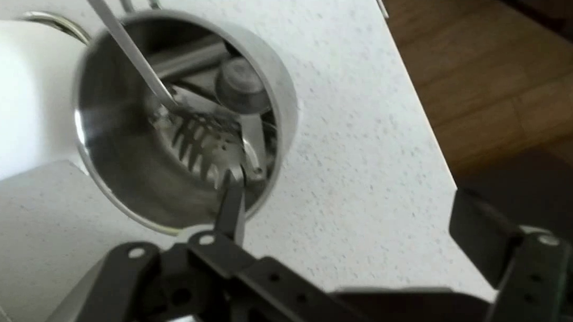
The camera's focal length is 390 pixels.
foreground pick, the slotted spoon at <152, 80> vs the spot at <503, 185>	The slotted spoon at <152, 80>.
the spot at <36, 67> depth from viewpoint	308mm.
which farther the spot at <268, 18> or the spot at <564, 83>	The spot at <564, 83>.
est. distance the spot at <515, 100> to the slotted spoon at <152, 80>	1230mm.
